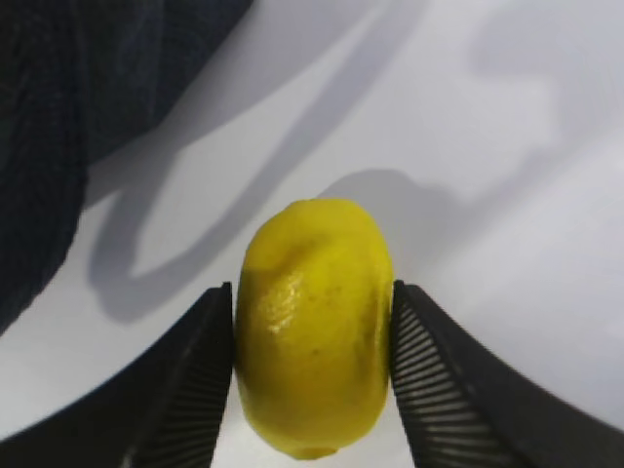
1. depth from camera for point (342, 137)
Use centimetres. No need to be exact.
19 cm.
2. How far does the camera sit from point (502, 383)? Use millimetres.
76 mm.
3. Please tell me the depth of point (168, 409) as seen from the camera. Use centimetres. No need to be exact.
7 cm.
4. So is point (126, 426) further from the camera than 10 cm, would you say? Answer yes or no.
No.
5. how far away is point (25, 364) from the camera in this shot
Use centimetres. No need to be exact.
17 cm.
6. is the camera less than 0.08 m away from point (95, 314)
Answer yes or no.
No.
